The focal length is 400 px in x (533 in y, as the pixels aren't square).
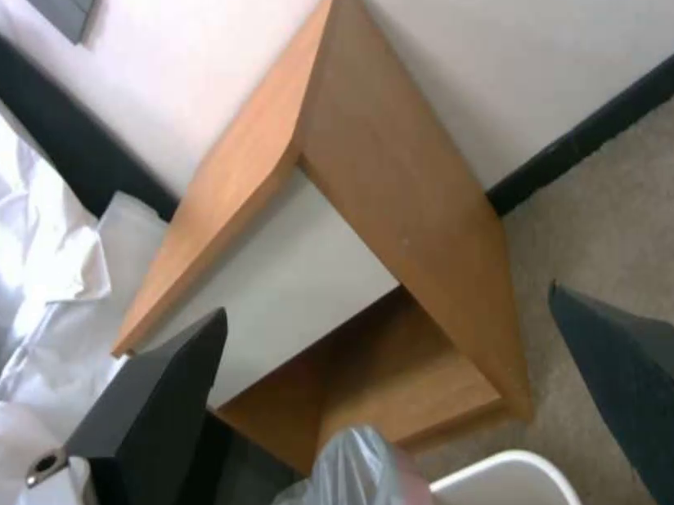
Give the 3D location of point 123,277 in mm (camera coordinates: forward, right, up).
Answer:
(673, -356, -32)

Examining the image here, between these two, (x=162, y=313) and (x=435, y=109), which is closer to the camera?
(x=162, y=313)

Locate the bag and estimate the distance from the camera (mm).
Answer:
(357,488), 305 mm

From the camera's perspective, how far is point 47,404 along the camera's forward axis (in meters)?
0.54

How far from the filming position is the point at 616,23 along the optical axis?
0.55 meters

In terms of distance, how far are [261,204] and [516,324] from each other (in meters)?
0.45

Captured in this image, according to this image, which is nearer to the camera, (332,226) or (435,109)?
(332,226)

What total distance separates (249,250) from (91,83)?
52.0 cm

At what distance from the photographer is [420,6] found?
0.58m

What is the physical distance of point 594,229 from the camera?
0.58 meters

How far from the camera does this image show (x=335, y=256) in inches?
15.92

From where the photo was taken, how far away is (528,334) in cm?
58.8

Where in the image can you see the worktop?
[239,153]

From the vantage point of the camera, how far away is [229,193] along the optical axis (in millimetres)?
424

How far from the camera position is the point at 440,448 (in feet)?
1.98

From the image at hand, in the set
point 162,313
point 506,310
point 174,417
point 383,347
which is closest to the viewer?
point 174,417

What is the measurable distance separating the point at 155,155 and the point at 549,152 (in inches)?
28.97

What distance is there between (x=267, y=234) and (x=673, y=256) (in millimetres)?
513

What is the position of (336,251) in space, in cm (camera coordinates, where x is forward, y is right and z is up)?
(40.0, 0.0, 0.1)
